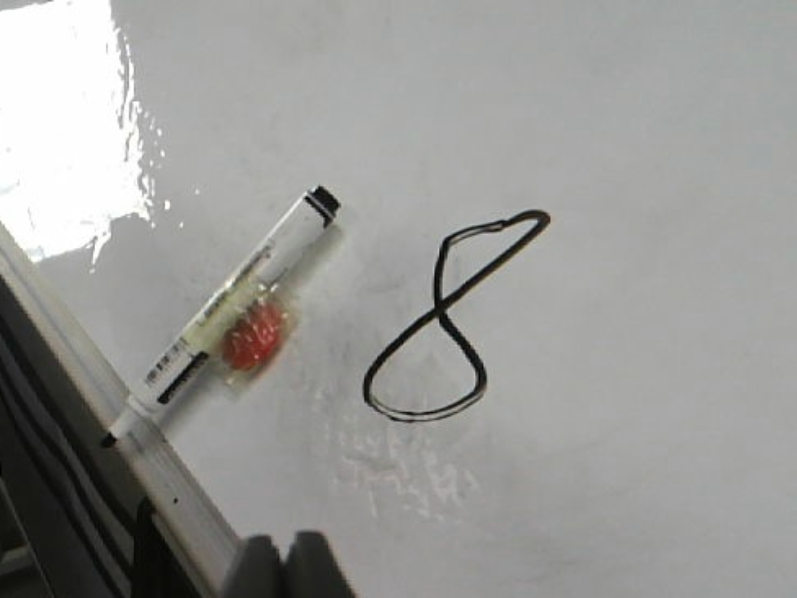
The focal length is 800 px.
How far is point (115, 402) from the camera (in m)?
0.373
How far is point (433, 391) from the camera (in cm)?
27.7
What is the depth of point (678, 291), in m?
0.246
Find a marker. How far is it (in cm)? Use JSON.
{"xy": [314, 211], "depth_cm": 31.3}
